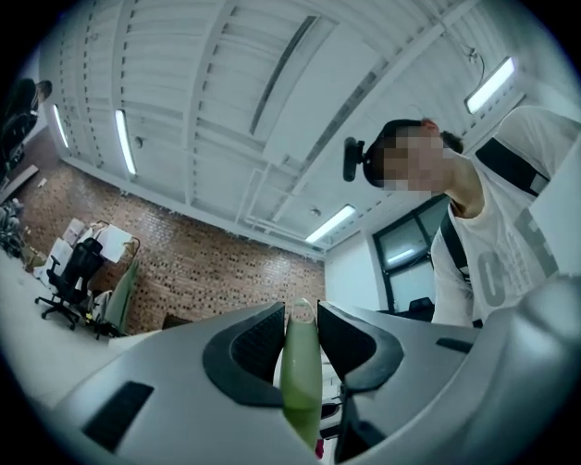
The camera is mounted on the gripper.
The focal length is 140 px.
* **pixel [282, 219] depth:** 2.98 m
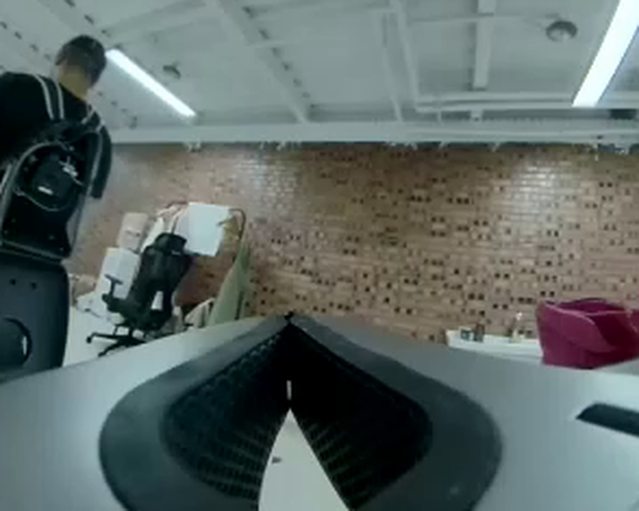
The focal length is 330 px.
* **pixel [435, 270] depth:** 2.76 m
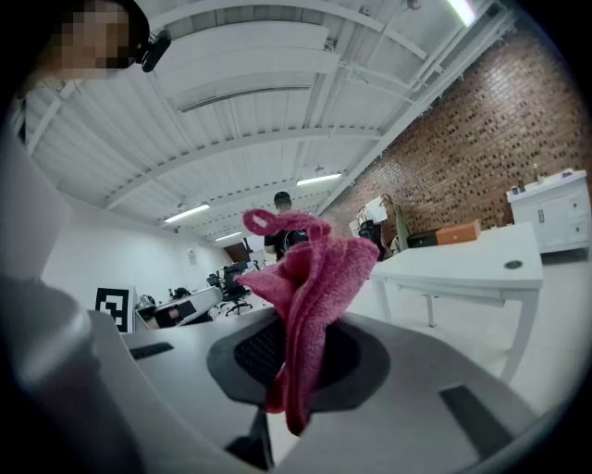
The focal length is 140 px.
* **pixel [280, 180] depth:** 3.55 m
